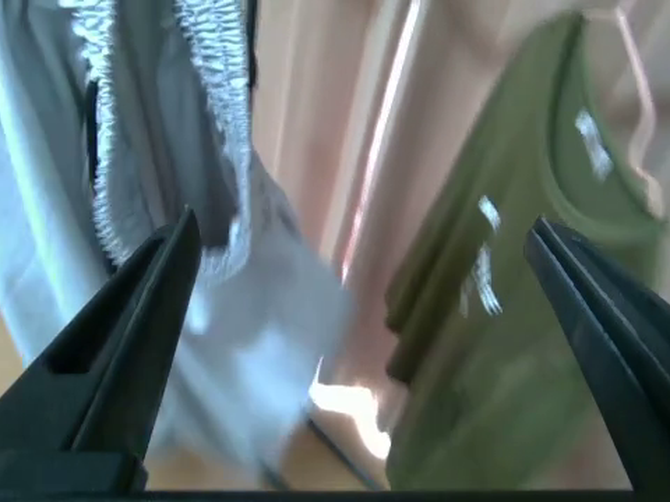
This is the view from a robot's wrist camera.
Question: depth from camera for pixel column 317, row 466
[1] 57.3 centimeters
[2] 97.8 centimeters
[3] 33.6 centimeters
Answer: [2]

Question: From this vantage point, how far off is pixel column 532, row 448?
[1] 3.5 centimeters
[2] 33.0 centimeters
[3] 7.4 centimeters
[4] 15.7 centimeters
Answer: [2]

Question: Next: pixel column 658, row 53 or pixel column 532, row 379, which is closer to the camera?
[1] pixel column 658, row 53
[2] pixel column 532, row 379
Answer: [2]

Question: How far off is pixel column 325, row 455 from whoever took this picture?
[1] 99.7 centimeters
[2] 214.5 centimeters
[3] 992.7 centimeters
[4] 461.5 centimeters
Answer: [1]

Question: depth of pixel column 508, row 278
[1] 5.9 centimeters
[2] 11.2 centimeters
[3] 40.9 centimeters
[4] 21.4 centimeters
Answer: [3]

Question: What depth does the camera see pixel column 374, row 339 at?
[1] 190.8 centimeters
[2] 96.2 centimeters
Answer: [2]

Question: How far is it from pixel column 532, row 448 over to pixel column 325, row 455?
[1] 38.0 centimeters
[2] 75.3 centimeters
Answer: [2]

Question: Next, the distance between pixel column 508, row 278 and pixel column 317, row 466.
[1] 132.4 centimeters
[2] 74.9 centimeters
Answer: [2]

